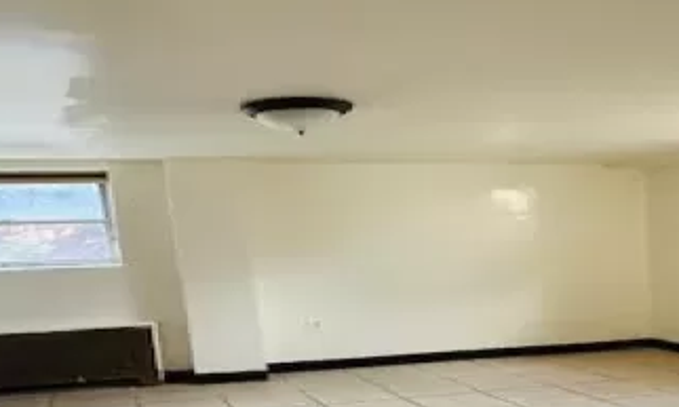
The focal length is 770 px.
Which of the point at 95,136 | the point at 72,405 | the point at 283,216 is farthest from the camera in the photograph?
the point at 283,216

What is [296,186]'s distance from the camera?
640 centimetres

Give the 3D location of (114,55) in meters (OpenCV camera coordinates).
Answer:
(-0.74, -0.48, 2.59)

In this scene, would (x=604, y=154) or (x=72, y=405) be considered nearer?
(x=72, y=405)

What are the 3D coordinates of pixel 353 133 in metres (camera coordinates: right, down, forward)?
(0.08, -0.41, 4.68)

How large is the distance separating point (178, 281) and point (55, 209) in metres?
1.10

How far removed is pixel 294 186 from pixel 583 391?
2.76 metres

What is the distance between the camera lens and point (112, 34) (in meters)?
2.33

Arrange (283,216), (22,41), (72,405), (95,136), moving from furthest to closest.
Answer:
(283,216) → (72,405) → (95,136) → (22,41)

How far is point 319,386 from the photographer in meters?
5.77

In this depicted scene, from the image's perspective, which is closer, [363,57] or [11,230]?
[363,57]

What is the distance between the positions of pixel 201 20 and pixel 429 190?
4.61 meters

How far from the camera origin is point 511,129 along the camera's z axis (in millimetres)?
4674

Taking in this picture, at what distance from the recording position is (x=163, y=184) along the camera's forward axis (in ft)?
20.2

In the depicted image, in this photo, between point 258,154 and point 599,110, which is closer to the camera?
point 599,110

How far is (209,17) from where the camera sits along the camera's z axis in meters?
2.20

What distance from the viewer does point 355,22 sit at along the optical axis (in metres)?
2.28

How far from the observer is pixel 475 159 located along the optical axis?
6553mm

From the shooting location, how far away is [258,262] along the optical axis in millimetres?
6315

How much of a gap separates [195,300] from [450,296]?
2224 mm

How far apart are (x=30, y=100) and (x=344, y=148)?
2623 millimetres

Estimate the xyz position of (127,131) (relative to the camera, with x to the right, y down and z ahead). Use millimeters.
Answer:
(-1181, -389, 4364)

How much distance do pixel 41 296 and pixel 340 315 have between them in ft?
7.83
